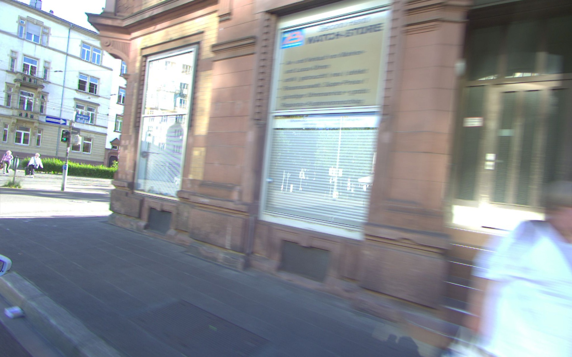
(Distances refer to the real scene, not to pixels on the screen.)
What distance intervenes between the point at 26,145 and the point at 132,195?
44747 millimetres

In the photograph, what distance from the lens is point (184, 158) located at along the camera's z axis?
5907 mm

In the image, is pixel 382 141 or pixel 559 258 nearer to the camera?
pixel 559 258

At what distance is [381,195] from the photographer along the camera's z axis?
11.3 feet

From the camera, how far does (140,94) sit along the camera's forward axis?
6.93 m

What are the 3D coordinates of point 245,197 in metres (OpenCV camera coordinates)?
(-0.65, 0.16, 4.58)

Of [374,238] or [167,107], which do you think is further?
[167,107]

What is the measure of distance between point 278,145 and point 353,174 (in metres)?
1.34

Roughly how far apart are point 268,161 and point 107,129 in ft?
146

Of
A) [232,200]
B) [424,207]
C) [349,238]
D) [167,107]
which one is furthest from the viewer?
[167,107]

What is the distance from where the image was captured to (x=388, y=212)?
3.41m

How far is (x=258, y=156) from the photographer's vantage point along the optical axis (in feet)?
14.9

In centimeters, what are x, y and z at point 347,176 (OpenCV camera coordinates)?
(82, -13, 401)

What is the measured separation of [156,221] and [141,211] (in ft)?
1.44

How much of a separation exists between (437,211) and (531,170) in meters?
2.33

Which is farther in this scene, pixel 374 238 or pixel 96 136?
pixel 96 136

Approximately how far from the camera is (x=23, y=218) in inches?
288

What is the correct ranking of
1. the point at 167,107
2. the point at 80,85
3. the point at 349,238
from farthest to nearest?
1. the point at 80,85
2. the point at 167,107
3. the point at 349,238

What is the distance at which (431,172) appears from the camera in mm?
3245

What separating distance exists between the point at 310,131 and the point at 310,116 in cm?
22

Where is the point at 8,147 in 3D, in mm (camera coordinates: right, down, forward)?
(-31702, -4296, 33403)

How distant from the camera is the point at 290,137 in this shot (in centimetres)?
457

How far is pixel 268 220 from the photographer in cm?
463
